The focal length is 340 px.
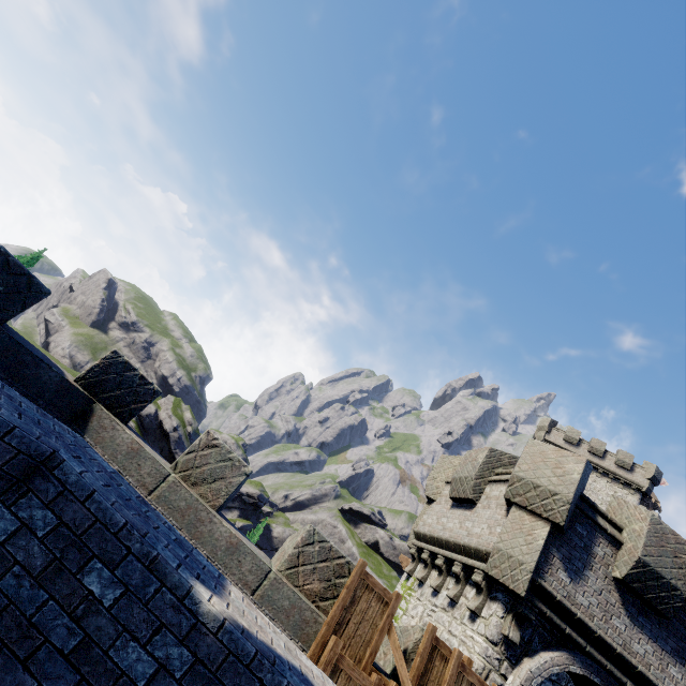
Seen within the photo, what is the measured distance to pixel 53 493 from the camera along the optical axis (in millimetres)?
3066

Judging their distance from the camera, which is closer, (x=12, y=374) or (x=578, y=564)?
(x=12, y=374)

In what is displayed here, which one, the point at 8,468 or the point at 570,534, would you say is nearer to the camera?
the point at 8,468

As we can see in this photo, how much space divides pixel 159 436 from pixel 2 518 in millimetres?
59276

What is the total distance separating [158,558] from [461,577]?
8850 millimetres

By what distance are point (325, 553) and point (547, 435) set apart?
138ft

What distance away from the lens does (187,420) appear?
5719 cm

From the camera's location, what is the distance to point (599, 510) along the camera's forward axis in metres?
8.67

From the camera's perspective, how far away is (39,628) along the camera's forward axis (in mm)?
2721

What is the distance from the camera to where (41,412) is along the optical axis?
3.71 meters

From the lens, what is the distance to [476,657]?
7.35 metres

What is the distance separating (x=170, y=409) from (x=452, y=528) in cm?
5430

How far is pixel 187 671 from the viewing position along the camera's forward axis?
9.21 ft

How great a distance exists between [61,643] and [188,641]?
37.4 inches

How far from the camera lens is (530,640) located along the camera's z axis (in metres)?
7.64

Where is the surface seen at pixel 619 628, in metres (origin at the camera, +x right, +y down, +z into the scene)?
(6.17, 6.39, 7.67)

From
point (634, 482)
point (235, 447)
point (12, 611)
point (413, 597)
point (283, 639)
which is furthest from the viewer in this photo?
point (235, 447)

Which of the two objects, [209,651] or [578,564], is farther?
[578,564]

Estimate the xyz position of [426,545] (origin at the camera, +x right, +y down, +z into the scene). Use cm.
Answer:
(275, 669, 1136)

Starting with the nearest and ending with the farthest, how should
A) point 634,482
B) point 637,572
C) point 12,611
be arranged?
point 12,611 < point 637,572 < point 634,482

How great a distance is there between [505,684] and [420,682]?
2.33 meters

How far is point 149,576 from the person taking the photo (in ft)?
9.81

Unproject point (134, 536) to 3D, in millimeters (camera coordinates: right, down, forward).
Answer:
(-1869, 1734, 3074)
